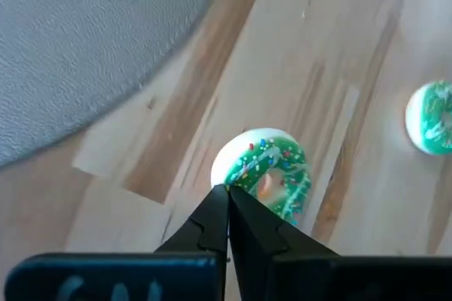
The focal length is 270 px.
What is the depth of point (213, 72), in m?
0.139
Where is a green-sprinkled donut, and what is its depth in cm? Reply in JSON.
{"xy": [438, 109], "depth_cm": 17.2}
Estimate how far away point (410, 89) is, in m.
0.194
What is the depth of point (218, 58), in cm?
14.0
